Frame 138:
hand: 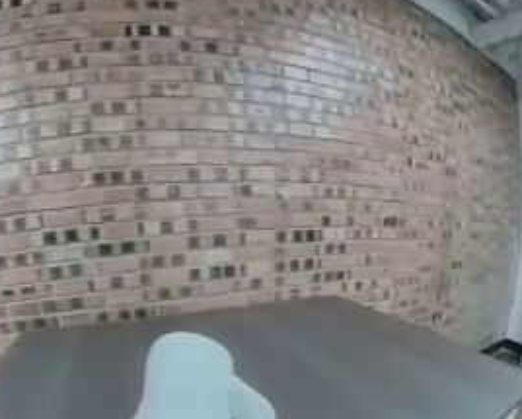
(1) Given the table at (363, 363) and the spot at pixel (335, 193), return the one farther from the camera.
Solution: spot at pixel (335, 193)
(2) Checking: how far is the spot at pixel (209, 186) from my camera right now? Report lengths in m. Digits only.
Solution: 1.090
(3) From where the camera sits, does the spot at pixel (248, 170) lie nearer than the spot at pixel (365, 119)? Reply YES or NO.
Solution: YES.
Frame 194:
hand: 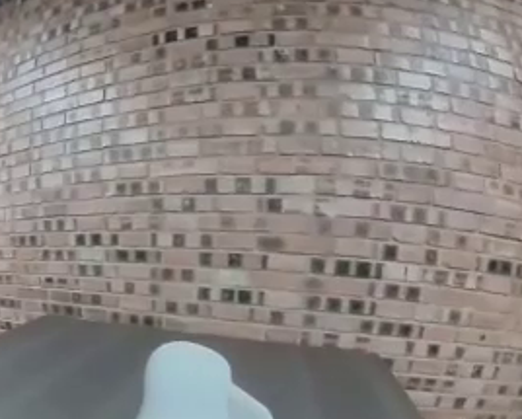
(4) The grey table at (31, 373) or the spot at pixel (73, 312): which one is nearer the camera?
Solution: grey table at (31, 373)
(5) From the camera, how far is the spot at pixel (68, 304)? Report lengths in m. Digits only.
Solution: 0.982
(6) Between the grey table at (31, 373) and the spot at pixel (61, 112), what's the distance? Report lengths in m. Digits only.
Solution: 1.008
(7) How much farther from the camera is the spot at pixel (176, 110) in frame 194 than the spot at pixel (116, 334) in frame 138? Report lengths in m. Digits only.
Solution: 0.292
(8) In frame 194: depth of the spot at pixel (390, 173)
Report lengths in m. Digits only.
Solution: 0.962
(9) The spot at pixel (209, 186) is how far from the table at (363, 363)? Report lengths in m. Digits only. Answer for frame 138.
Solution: 0.763
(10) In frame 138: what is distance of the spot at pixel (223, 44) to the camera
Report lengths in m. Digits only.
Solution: 1.153
